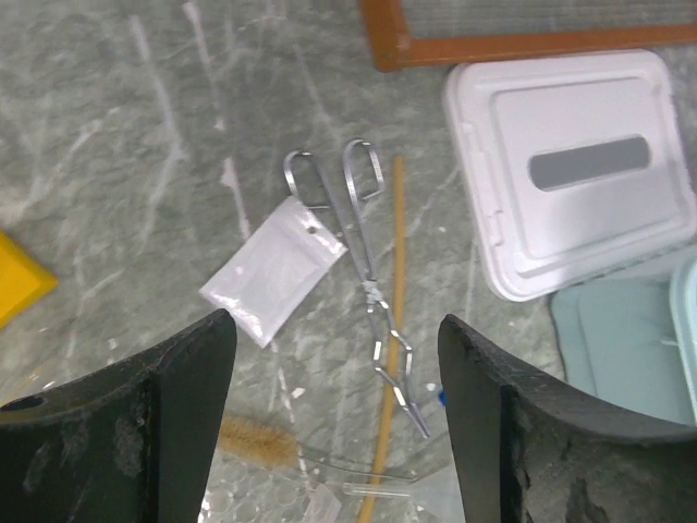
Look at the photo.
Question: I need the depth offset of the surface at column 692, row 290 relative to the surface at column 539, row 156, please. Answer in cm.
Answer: Around -12.9 cm.

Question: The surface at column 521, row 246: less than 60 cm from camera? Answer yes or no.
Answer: Yes.

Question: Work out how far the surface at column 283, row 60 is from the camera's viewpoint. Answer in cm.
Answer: Around 35.8 cm.

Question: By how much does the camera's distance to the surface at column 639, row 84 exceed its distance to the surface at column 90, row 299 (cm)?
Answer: Around 18.5 cm.

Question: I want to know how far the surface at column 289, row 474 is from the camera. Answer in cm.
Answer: Around 33.6 cm.

